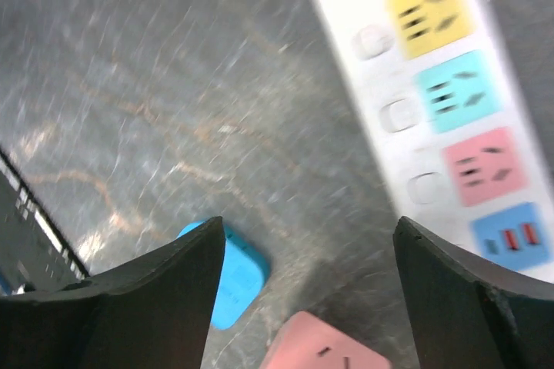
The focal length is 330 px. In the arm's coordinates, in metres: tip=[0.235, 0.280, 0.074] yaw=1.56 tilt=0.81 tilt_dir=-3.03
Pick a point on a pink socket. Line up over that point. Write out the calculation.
Pink socket: at (311, 346)
Going straight down, the gripper lands at: (323, 202)
Gap right in the image ≈ -0.001 m
Gap up in the image ≈ -0.069 m
Image right, in the arm's axes = (cos(yaw), sin(yaw)) = (cos(1.56), sin(1.56)) = (0.011, 1.000)
Image up, in the arm's axes = (-sin(yaw), cos(yaw)) = (-1.000, 0.011)
Move = gap right * image right + gap up * image up = -0.001 * (0.011, 1.000) + (-0.069) * (-1.000, 0.011) = (0.069, -0.002) m
Goal = tip + move = (0.235, 0.280) + (0.069, -0.002) = (0.304, 0.278) m
Length of the move = sqrt(0.069^2 + (-0.002)^2) = 0.069 m
Lined up before moving (within 0.02 m)? 0.069 >= 0.02, so no
